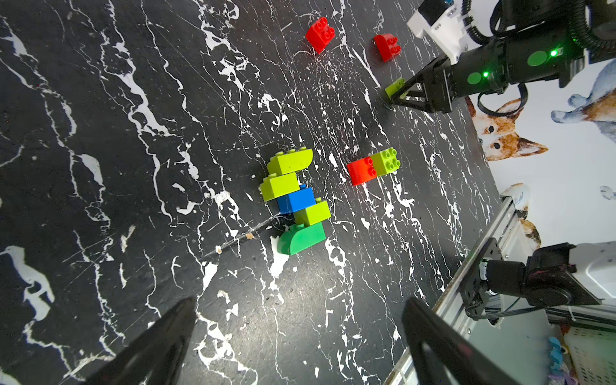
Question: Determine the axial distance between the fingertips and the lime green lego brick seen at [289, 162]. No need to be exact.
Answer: roughly 6 inches

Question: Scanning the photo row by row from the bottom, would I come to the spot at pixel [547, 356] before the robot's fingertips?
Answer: yes

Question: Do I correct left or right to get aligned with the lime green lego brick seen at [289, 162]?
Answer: left

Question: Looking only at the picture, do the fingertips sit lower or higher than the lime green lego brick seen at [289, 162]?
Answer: lower

